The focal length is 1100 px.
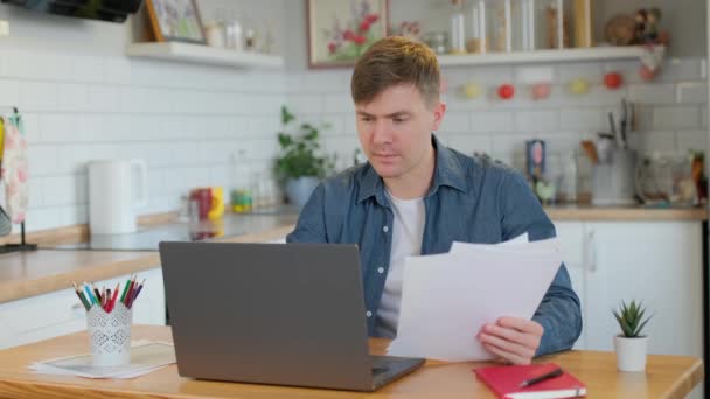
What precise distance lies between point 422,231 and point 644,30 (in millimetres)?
2764

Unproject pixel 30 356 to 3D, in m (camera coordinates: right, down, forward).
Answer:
(-0.66, 0.32, 2.22)

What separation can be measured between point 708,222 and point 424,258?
9.80ft

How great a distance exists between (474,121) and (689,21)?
110cm

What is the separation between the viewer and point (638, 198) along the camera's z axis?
4965mm

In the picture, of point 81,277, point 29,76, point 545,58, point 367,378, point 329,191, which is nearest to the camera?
point 367,378

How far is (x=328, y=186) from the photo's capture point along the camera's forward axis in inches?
104

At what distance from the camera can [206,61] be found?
4910mm

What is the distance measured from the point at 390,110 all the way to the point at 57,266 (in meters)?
1.36

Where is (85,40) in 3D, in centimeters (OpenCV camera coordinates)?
(-101, -60, 411)

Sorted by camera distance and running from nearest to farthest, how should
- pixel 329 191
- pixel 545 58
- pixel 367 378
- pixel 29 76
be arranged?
pixel 367 378 < pixel 329 191 < pixel 29 76 < pixel 545 58

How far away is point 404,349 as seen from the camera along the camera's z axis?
205 cm

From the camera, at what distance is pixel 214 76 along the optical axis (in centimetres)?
502

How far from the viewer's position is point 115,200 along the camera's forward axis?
4.08 meters

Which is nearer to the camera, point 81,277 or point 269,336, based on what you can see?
point 269,336

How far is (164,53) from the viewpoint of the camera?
4.31 m

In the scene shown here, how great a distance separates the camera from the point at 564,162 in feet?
17.1

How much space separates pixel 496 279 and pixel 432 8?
11.9ft

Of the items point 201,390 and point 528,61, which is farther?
point 528,61

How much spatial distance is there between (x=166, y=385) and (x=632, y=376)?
2.68ft

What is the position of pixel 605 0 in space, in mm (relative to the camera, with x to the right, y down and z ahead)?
(1160, -922, 5090)

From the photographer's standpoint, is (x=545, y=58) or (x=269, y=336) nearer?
(x=269, y=336)

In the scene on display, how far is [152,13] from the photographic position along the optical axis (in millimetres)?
4383
